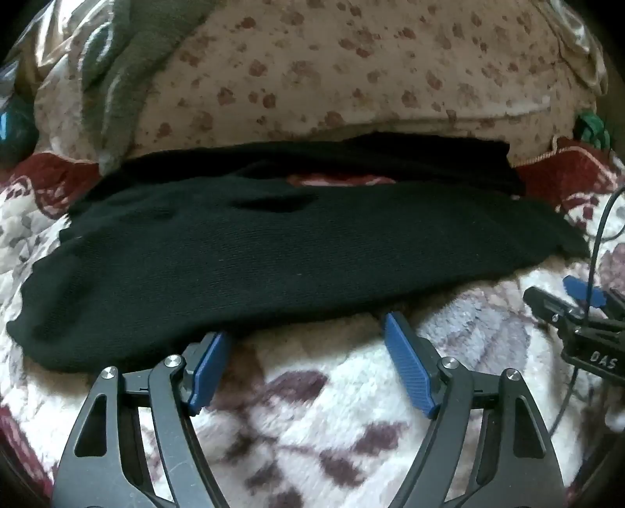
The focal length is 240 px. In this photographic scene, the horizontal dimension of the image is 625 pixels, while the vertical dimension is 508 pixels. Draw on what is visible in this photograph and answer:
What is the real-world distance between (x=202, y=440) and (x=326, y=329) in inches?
3.40

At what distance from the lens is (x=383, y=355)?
0.110m

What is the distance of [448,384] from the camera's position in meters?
0.062

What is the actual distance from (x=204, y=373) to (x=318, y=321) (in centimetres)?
6.6

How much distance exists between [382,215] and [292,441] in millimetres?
151

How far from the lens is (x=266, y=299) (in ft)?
0.399

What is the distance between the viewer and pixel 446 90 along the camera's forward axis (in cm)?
25.5

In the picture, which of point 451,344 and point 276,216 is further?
point 276,216

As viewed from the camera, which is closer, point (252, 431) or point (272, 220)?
point (252, 431)

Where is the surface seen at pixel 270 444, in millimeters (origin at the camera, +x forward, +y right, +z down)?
(82, -17, 83)

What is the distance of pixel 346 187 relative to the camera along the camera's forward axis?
7.42 inches

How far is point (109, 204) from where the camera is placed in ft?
0.631

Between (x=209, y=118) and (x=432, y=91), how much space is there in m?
0.330

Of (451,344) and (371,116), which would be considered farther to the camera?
(371,116)

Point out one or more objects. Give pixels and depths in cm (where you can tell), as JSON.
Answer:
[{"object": "fleecy white blanket", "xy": [313, 391], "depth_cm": 9.9}, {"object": "grey-green cloth", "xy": [129, 78]}, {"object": "black pants", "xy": [218, 250], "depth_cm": 14.4}, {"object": "beige cushion", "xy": [352, 70], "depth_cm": 25.8}]

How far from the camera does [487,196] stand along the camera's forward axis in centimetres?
20.4

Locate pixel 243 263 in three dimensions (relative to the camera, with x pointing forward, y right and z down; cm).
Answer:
(13.7, -3.8, 0.5)

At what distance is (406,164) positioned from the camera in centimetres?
24.4
